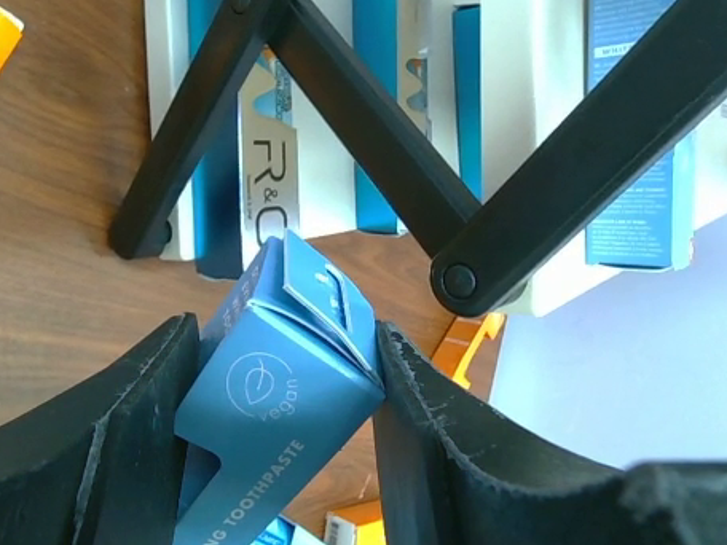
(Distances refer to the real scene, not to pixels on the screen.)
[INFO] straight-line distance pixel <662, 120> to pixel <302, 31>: 146 mm.
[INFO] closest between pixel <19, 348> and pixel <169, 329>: Pixel <169, 329>.
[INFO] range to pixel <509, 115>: 215 mm.
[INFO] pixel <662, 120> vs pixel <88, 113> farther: Pixel <88, 113>.
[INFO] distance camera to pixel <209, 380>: 116 mm.
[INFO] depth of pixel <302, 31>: 249 mm.
